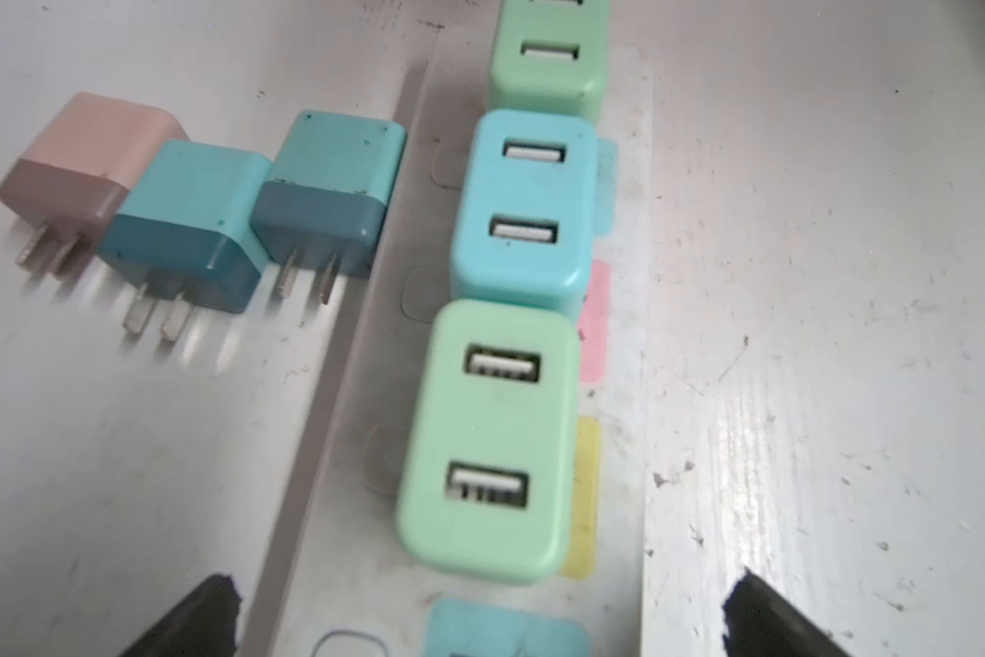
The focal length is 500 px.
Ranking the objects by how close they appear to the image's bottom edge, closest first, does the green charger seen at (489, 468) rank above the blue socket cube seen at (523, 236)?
yes
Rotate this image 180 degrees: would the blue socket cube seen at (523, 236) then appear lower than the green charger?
yes
